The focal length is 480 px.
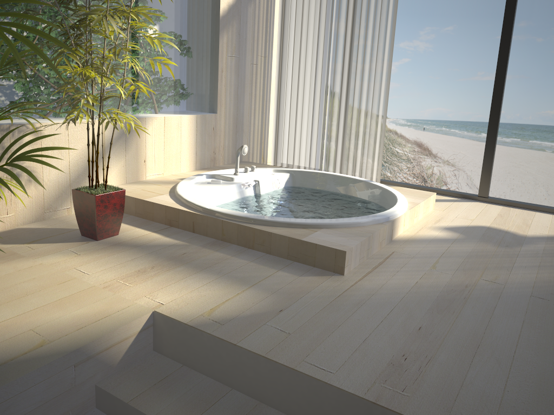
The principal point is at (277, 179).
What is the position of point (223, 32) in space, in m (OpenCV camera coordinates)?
(-0.45, -1.24, 4.06)

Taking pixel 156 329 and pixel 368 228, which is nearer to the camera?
pixel 156 329

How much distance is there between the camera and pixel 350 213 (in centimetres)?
336

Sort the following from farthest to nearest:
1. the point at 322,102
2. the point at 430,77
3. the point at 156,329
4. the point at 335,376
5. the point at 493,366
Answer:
1. the point at 430,77
2. the point at 322,102
3. the point at 156,329
4. the point at 493,366
5. the point at 335,376

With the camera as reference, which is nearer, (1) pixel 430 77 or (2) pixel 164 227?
(2) pixel 164 227

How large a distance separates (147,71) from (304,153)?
72.2 inches

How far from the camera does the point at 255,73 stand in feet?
14.9

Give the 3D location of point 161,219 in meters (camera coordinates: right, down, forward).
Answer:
(-0.71, 0.25, 2.95)

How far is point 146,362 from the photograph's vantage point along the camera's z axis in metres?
1.83

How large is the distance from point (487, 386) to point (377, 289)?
28.3 inches

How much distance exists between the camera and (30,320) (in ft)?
5.76

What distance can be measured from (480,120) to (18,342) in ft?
44.3

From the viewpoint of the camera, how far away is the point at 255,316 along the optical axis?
73.9 inches

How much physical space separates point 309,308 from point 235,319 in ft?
1.03

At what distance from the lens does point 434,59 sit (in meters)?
13.3

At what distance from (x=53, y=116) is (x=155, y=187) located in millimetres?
798

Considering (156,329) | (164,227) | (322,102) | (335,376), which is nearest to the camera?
(335,376)

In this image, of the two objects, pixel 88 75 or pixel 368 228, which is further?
pixel 368 228

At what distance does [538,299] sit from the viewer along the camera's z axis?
217cm

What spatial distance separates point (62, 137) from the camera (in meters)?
2.94

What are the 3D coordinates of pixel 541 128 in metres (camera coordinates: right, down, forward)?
(7.01, -1.32, 12.67)

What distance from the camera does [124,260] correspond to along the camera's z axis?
2.36m

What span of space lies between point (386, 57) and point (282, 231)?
2.28 metres
